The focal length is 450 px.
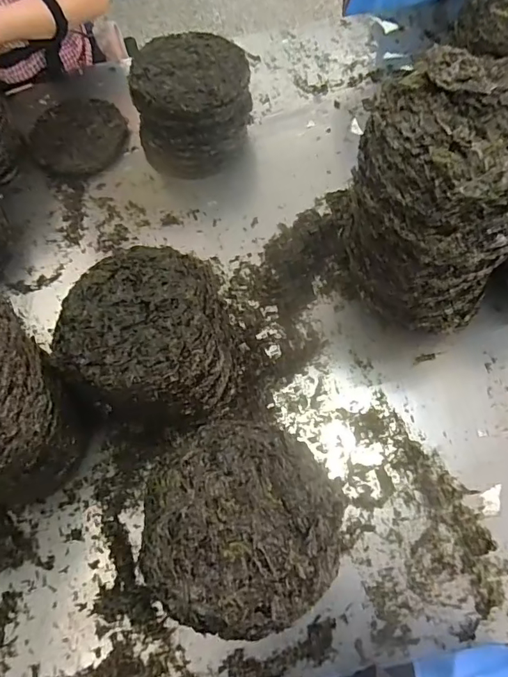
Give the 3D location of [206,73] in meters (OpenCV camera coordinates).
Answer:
(-0.081, -0.454, 0.773)

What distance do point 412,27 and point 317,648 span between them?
3.903ft

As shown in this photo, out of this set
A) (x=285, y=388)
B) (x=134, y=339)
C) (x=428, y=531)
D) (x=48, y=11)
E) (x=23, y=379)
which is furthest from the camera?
(x=48, y=11)

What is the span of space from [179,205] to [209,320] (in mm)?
390

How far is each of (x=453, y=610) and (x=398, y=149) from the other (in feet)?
1.82

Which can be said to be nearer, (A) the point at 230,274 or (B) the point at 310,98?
(A) the point at 230,274

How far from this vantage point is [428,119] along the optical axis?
43.7 cm

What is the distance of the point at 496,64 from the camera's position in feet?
1.54

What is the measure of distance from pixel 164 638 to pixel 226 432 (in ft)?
1.01

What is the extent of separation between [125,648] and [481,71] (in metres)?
0.78

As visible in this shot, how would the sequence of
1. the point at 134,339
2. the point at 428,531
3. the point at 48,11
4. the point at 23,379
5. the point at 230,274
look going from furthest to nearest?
the point at 48,11, the point at 230,274, the point at 428,531, the point at 134,339, the point at 23,379

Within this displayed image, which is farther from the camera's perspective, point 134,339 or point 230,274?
point 230,274

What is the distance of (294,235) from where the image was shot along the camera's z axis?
0.79 meters

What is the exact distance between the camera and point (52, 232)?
0.83m

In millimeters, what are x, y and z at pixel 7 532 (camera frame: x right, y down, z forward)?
(-344, 272, 630)

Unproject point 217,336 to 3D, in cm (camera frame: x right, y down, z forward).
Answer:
(-4.6, -0.2, 56.4)

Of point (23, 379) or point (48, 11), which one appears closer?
point (23, 379)

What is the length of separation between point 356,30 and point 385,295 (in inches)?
28.68

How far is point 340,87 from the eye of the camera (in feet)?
3.09

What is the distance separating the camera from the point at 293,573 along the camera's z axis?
0.43 meters

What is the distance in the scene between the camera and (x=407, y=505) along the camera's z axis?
61.3cm

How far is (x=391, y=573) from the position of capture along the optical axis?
1.920 ft

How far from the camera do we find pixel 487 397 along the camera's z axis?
2.191ft
